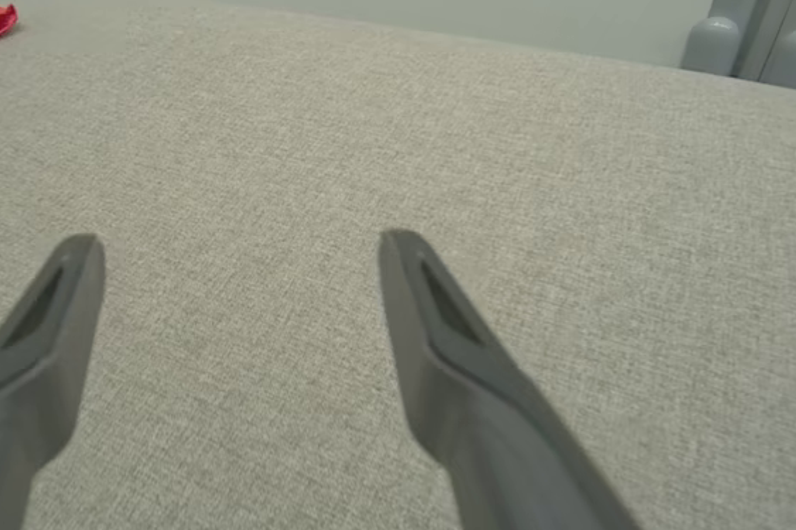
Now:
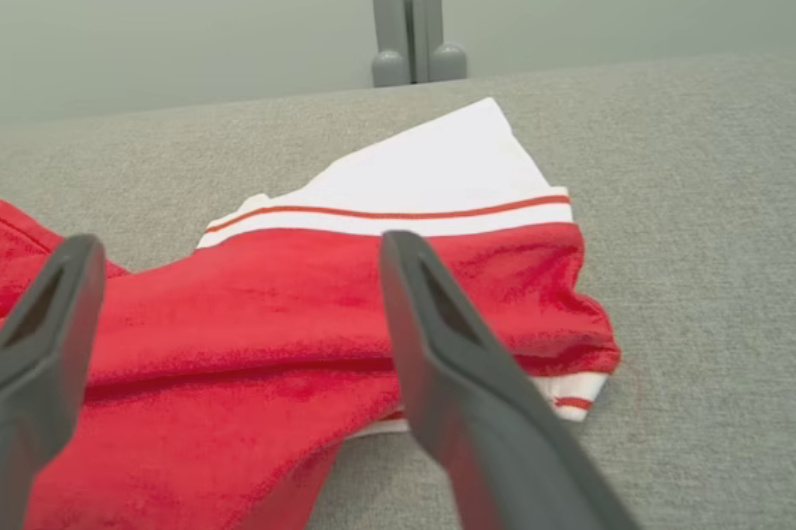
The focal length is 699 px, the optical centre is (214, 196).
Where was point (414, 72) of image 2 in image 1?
[745, 55]
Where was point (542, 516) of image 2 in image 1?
on the gripper
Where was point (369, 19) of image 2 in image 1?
out of view
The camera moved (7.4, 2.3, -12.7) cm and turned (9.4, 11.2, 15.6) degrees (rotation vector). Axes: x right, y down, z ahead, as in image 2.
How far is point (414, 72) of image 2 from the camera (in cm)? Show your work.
Same point in image 1: (745, 55)
Lens distortion: too large to triangulate
Depth by eye ≈ 87.1 cm
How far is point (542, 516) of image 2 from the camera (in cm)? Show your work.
Same point in image 1: it moves with the camera, so can't triangulate
Depth by eye ≈ 6.6 cm
